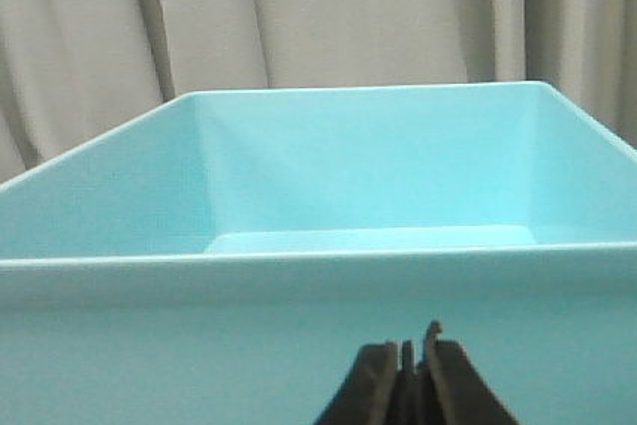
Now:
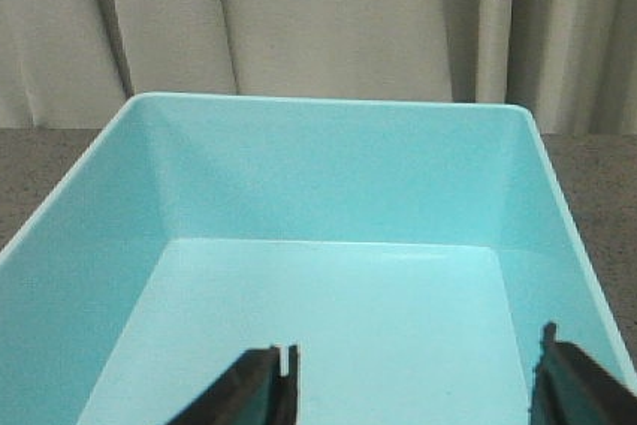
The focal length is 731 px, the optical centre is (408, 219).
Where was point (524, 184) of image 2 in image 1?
[549, 139]
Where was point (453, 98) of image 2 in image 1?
hidden
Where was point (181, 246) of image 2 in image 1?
[228, 239]
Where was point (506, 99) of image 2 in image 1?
hidden
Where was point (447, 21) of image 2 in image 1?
[468, 61]
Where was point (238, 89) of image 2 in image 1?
hidden
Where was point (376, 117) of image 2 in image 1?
[407, 100]
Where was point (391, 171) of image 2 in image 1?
[424, 153]
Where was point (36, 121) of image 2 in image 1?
hidden
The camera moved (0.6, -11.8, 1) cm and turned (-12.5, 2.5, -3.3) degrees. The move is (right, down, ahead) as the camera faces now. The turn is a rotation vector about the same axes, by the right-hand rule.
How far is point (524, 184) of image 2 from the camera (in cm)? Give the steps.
Same point in image 1: (549, 139)
Lens distortion: small
With the camera's turn undone = (549, 139) rotated by (12.5, -2.5, 3.3) degrees = (531, -20)
Disparity in y = -20 - 184 = -204 px
Pixels from centre = -20 - 219 = -239 px
Depth = (focal length × move down - pixels from centre × move ahead) / disparity = (731 × (-11.8) - (-239) × 1) / (-204) = (-8625.8 - (-239)) / (-204) = -8386.8 / (-204) = 41.1 cm
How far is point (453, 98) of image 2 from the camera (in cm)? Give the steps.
Same point in image 1: hidden, so can't triangulate
Estimated depth ≈ 65.8 cm
